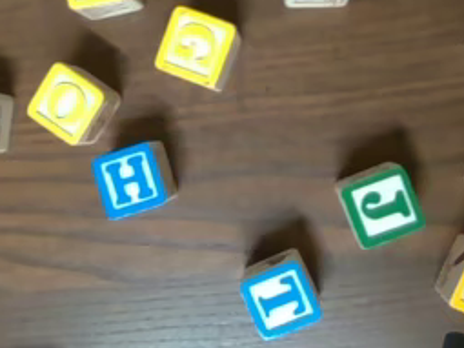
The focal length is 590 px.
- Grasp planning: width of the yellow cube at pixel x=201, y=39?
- roughly 1.4 inches
